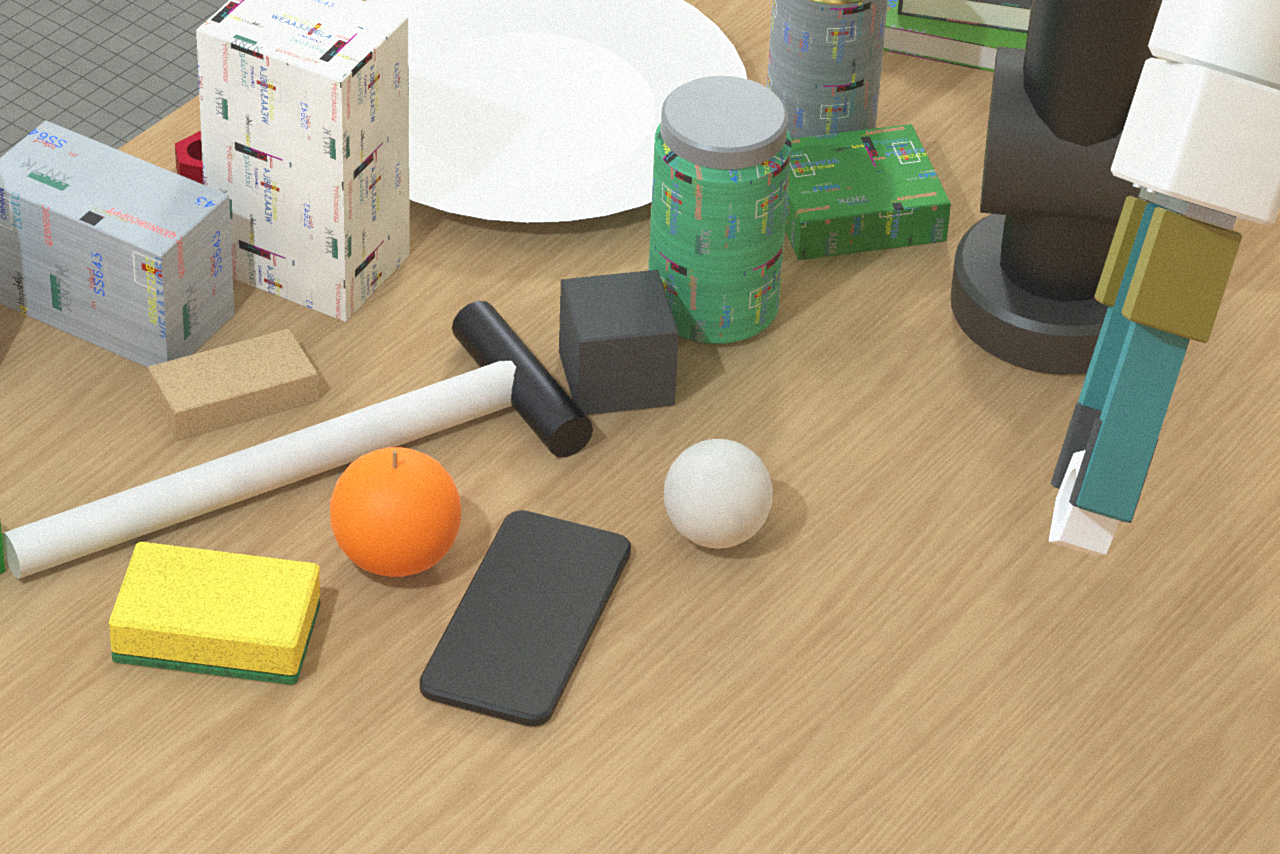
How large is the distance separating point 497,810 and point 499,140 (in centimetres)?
53.1

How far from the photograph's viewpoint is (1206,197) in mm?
1523

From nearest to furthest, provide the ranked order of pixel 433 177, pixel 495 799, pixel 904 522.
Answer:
pixel 495 799
pixel 904 522
pixel 433 177

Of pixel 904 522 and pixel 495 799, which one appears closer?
pixel 495 799

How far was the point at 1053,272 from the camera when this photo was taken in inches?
83.87

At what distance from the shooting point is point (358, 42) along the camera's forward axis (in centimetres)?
207.8

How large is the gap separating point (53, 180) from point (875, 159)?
0.473m

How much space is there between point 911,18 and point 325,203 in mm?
440

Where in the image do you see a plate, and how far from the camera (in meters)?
(546, 100), 2.315 meters

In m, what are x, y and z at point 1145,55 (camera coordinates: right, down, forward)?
(0.264, -0.194, 2.031)

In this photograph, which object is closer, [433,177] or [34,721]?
[34,721]

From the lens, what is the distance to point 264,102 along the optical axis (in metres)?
2.089

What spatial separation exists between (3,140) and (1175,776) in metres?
2.117

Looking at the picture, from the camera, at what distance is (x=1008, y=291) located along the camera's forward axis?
7.044 ft

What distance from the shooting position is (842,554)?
203.4 cm

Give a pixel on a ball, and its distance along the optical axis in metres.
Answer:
(718,493), 1.996 metres

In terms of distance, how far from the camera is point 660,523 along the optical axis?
80.60 inches

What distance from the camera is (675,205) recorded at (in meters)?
2.098

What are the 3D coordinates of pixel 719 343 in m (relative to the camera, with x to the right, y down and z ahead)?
(0.044, -0.046, 2.153)
